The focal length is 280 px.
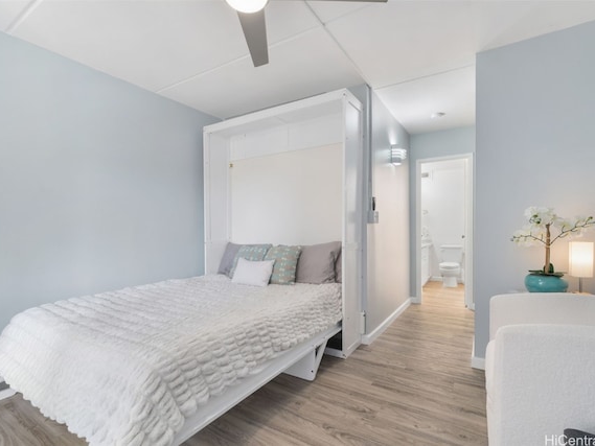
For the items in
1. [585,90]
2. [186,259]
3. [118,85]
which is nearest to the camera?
[585,90]

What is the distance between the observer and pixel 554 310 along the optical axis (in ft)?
4.73

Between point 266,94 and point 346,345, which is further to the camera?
point 266,94

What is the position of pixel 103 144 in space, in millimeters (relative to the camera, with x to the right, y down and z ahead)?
(-1785, -720, 2567)

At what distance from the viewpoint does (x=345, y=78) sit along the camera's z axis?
9.04 feet

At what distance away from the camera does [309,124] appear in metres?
3.20

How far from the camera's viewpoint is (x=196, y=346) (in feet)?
4.43

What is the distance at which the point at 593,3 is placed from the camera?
1801mm

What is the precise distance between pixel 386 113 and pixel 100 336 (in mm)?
3421

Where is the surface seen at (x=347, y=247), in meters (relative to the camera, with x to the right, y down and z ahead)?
(0.45, 0.22, 2.54)

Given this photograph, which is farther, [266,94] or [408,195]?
[408,195]

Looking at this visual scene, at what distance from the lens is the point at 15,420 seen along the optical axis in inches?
67.3

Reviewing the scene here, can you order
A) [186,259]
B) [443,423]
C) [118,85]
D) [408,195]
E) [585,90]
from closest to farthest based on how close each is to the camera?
[443,423]
[585,90]
[118,85]
[186,259]
[408,195]

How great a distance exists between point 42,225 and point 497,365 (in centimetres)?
300

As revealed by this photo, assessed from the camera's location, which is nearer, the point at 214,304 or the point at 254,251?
the point at 214,304

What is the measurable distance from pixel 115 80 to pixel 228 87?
1.05 meters

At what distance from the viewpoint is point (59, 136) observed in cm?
230

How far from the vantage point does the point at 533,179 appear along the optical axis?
7.07ft

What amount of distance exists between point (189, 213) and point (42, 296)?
1.53 metres

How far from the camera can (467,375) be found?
88.2 inches

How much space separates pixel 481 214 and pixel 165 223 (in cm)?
307

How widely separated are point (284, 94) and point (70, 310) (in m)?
2.70

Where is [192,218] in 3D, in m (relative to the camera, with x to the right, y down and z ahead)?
(-1.27, -0.05, 3.40)
